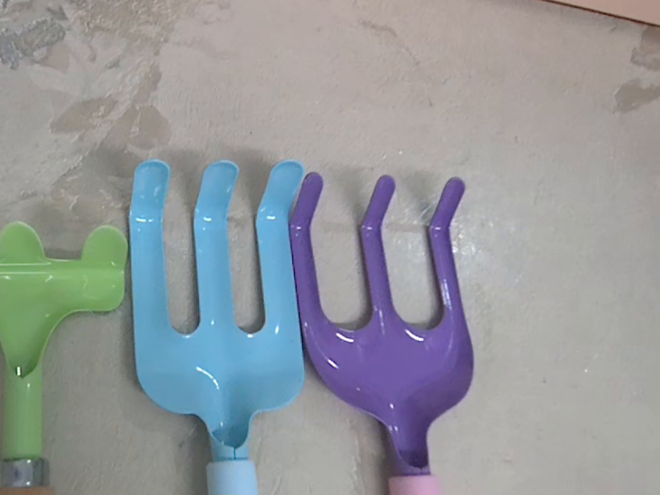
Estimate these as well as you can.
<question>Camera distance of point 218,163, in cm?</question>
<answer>24.4 cm</answer>
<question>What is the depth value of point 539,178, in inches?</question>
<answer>12.2 in</answer>
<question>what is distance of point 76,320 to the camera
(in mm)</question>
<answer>212 mm</answer>
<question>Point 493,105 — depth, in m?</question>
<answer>0.314 m</answer>
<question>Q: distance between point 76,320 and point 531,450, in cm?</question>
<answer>18.6 cm</answer>
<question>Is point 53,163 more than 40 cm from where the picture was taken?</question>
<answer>No</answer>
